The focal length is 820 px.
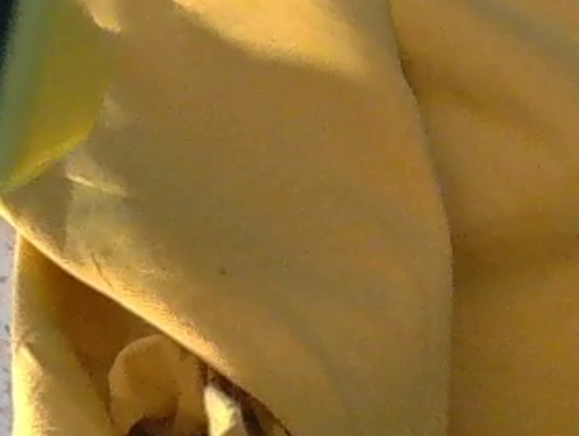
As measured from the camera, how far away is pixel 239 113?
0.23 m

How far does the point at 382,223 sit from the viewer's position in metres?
0.20

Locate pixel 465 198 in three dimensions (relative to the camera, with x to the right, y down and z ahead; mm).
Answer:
(49, -5, 230)

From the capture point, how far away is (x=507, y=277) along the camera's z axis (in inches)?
9.07

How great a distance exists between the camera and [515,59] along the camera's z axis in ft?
0.80

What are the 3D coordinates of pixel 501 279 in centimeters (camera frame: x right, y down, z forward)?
(5.9, 1.8, 23.1)

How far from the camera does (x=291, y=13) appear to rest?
25.3 cm

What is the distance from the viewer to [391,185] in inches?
8.25

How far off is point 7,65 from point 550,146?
16.1cm

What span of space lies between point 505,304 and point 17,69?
0.512ft

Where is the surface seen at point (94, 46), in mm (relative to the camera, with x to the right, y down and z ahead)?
(-32, -28, 134)

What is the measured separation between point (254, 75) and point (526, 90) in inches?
3.07

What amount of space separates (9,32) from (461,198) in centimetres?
14.7

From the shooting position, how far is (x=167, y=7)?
0.28m

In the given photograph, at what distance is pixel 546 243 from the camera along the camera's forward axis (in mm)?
228

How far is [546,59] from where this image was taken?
242 millimetres

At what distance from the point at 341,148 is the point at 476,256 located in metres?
0.05

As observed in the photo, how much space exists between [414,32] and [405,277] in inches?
3.88
